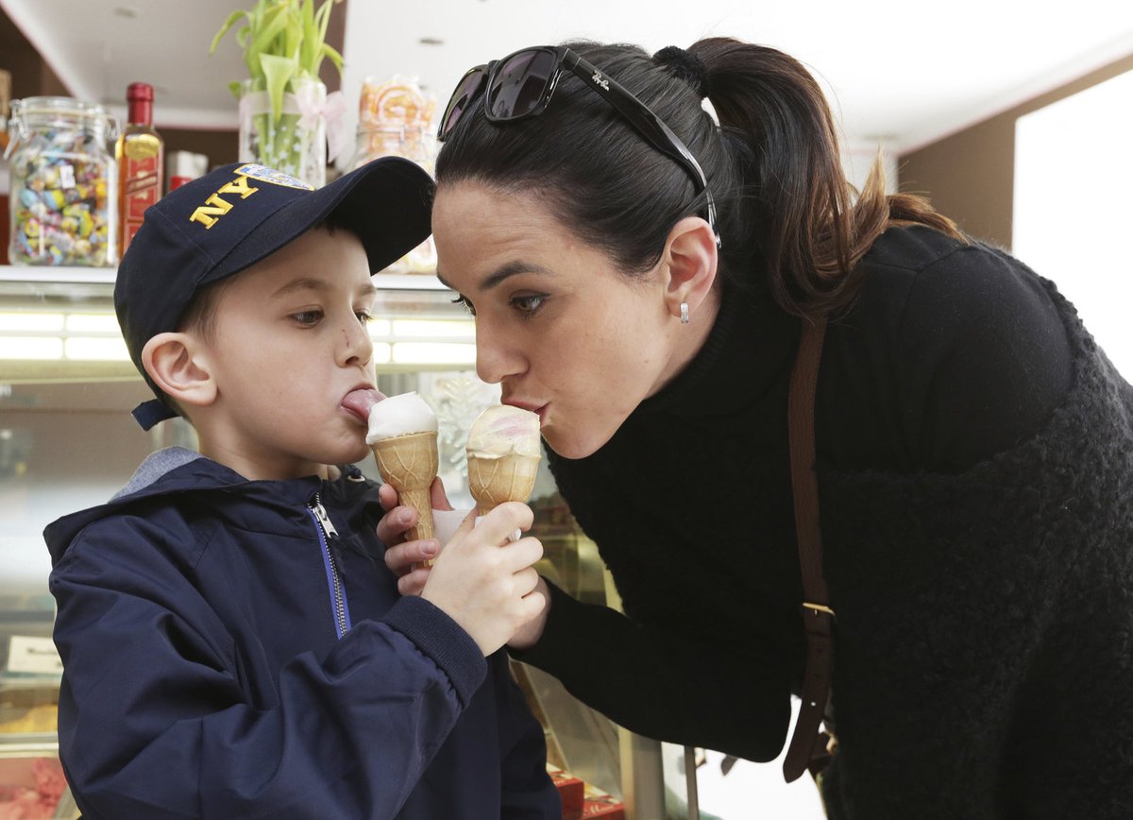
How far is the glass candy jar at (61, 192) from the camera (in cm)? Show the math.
Edges: (60, 97), (60, 267)
True span ~ 37.6 cm
Span in pixels = 267 - 97 = 170 px
Focal length ~ 1010 px
Depth = focal length * true span / span in pixels = 1010 * 37.6 / 170 = 223.4 cm
